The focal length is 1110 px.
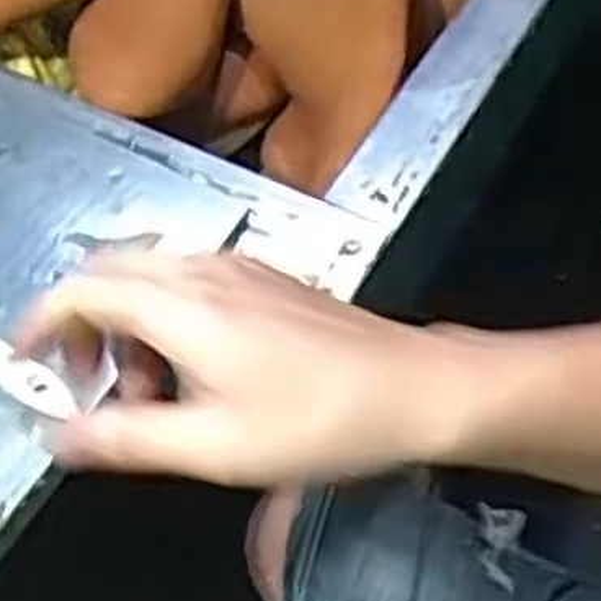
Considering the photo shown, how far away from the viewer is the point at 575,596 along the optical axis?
2.087 ft

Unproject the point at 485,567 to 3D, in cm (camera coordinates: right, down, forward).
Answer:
(10.6, 15.3, 64.6)

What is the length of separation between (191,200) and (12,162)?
0.337ft

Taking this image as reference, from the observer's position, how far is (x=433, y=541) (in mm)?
656

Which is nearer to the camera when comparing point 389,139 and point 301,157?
point 389,139

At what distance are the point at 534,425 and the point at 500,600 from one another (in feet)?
0.870

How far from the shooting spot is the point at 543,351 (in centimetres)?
40.5

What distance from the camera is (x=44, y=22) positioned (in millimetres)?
715

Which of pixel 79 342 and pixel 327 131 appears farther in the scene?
pixel 327 131

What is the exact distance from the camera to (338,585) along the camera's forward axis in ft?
2.208

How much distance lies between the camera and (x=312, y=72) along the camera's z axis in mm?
743

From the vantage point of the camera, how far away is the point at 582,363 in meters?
0.399

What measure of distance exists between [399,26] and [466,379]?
377 millimetres

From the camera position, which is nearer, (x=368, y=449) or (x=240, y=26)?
(x=368, y=449)

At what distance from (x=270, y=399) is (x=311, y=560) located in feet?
1.061

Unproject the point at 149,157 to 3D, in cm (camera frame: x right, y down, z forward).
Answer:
(-8.4, -8.0, 61.1)

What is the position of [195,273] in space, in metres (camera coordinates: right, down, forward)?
(-0.039, -0.010, 0.404)

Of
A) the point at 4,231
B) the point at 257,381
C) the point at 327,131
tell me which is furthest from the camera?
the point at 327,131

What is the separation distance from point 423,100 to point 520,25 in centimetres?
11.0

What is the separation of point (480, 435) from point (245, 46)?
1.438ft

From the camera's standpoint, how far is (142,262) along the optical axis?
0.418 m

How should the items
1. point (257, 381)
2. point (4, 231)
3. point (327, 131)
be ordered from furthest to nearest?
point (327, 131) > point (4, 231) > point (257, 381)

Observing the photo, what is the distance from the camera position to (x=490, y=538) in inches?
26.20
